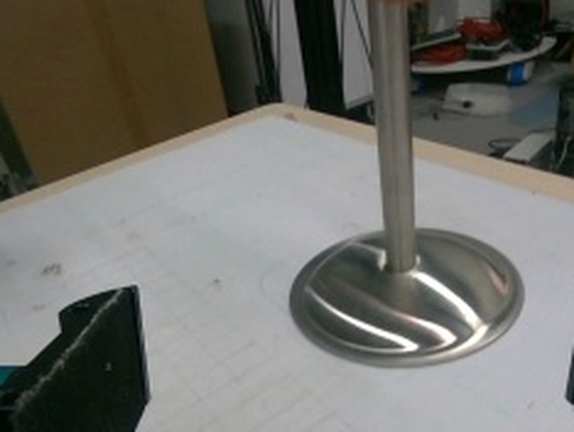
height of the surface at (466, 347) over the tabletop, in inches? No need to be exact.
0
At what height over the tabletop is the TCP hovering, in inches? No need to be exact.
5
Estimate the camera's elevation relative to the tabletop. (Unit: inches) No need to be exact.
8
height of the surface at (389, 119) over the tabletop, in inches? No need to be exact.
4
